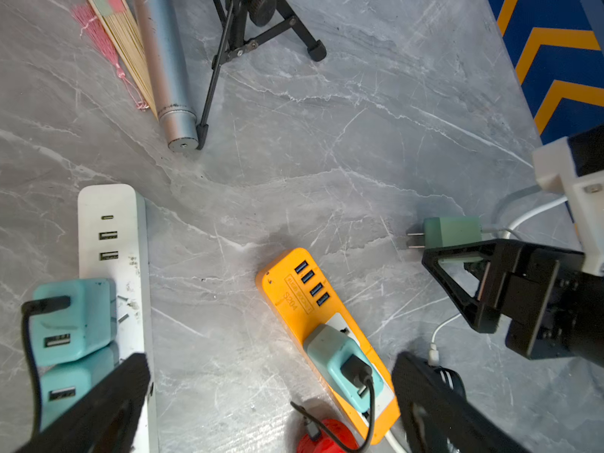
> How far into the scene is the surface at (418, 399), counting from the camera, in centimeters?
Estimated at 9.2 cm.
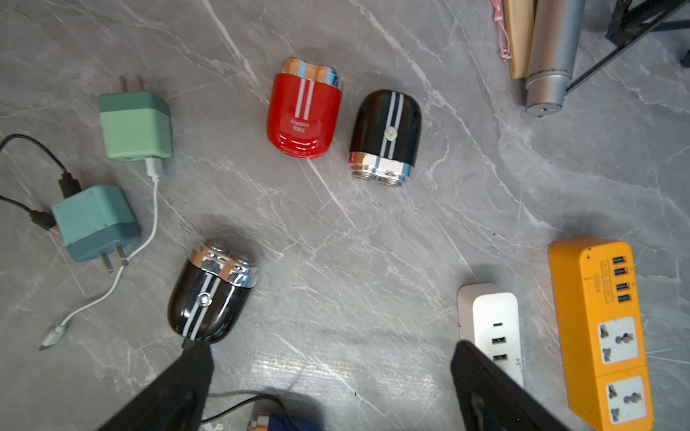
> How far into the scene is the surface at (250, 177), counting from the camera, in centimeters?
Estimated at 22.9 cm.
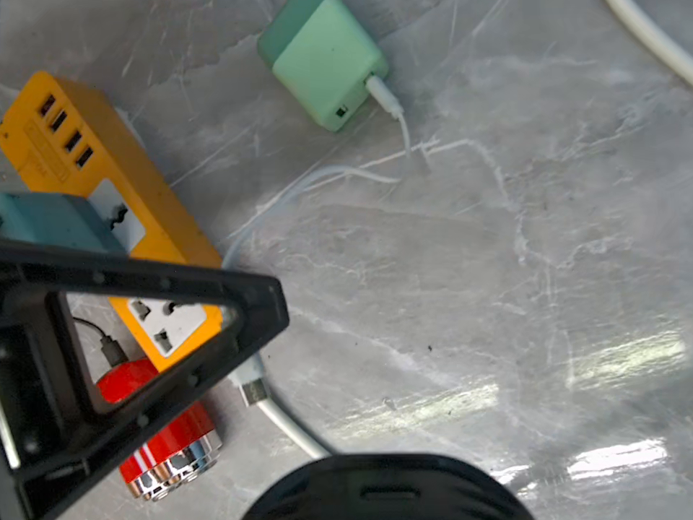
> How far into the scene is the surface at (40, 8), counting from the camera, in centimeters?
Estimated at 30.5 cm.
